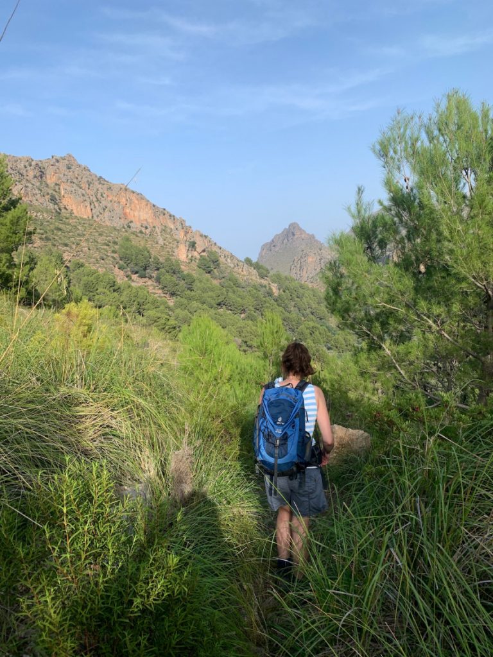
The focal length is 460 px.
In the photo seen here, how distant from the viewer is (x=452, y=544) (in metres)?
1.85

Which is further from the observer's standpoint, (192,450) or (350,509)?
(192,450)

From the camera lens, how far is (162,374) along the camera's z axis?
4.14 meters

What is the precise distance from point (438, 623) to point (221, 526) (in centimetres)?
153

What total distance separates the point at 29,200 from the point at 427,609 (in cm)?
6722

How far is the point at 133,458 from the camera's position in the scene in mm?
2812

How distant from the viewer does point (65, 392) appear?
114 inches

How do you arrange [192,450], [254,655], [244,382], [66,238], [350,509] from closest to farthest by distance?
[254,655] < [350,509] < [192,450] < [244,382] < [66,238]

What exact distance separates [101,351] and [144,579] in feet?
9.46

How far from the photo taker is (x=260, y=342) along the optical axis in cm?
692

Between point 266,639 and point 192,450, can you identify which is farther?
point 192,450

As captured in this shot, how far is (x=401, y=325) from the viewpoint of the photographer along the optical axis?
695cm

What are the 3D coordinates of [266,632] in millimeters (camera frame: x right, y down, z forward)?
(87, 1350, 2031)

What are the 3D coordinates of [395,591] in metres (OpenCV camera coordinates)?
(0.59, 1.04, 1.81)

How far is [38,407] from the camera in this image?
2.53 metres

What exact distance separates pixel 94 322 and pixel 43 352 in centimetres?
145

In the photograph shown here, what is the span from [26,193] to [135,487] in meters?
61.3

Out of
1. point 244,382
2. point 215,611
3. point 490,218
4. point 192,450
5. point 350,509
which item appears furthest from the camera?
point 244,382

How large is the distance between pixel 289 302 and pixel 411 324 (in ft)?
204

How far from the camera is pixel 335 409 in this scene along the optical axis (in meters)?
7.10

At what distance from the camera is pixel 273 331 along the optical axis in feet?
22.2

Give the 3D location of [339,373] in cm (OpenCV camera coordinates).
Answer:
(160, 76, 782)

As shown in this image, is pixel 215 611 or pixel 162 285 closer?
pixel 215 611
